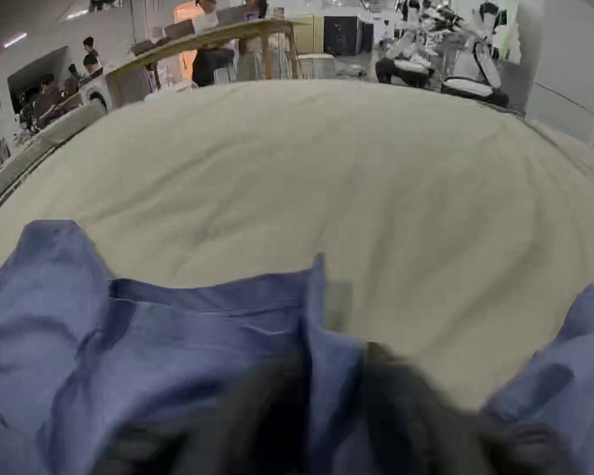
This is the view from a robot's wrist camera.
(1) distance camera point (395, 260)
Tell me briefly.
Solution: Maybe 14.3 centimetres.
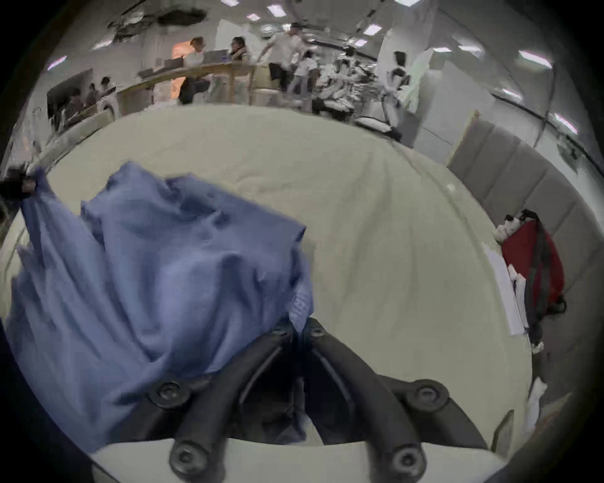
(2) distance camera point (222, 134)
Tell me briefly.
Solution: Maybe 34.8 centimetres.
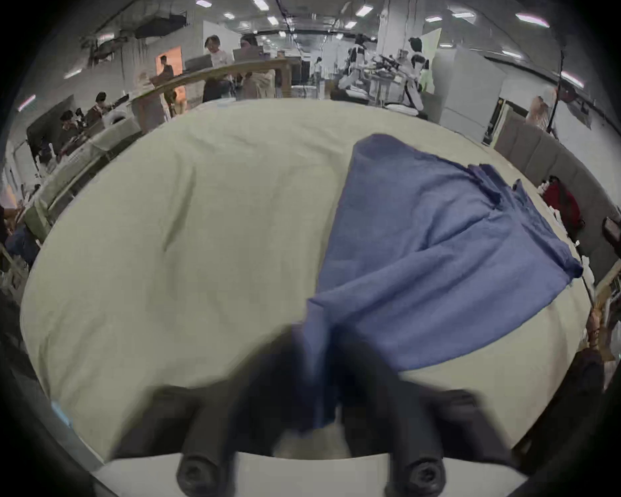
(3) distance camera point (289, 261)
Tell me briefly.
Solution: Maybe 14.8 centimetres.
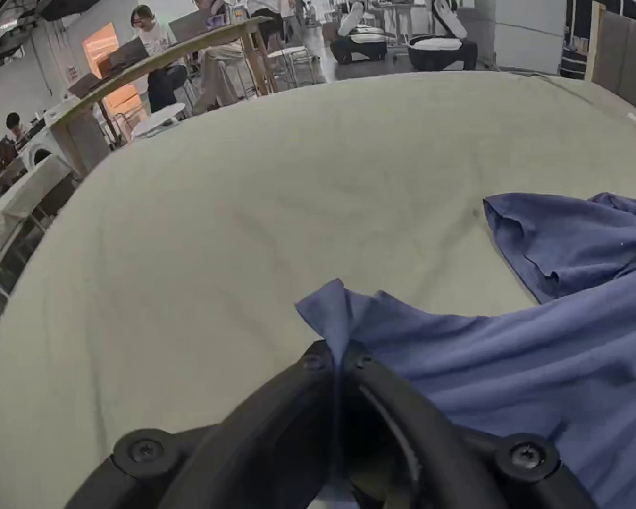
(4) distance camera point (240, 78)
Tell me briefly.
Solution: Maybe 202.6 centimetres.
